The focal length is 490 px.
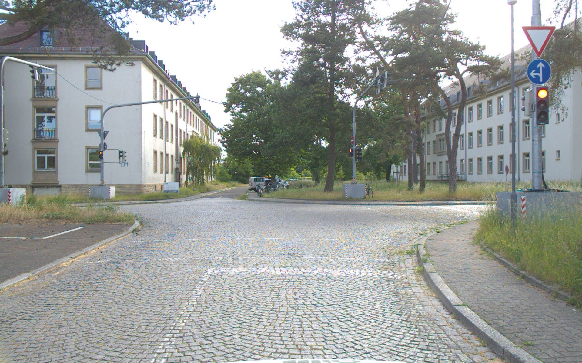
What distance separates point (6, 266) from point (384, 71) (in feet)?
72.7

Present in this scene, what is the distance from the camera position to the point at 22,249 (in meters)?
10.8

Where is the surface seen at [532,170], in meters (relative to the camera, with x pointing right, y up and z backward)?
(25.80, 0.80, -53.37)

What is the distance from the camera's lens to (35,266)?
29.3ft

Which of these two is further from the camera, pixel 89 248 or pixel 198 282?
pixel 89 248

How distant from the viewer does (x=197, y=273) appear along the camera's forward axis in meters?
7.92

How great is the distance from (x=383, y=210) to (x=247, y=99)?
108 feet

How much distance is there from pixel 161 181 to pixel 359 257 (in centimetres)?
4481

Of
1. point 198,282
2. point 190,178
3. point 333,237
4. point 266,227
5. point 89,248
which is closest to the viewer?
point 198,282

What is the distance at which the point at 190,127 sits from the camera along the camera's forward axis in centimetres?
7209

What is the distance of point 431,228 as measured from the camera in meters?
15.7

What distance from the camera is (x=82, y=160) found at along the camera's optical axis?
43.4 meters

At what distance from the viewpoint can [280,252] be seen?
10132mm

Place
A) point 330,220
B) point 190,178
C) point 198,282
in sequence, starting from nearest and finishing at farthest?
point 198,282 < point 330,220 < point 190,178

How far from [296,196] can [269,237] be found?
2357 centimetres

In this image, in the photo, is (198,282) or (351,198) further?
(351,198)

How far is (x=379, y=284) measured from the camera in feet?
24.1

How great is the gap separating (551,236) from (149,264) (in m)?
6.77

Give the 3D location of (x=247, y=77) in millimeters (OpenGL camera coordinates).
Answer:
(-5331, 10726, -54410)

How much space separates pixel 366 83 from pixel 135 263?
88.4 ft

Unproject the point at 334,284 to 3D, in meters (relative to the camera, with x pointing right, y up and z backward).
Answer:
(0.56, -1.48, -7.14)

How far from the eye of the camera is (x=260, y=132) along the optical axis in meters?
54.5

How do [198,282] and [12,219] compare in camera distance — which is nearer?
[198,282]
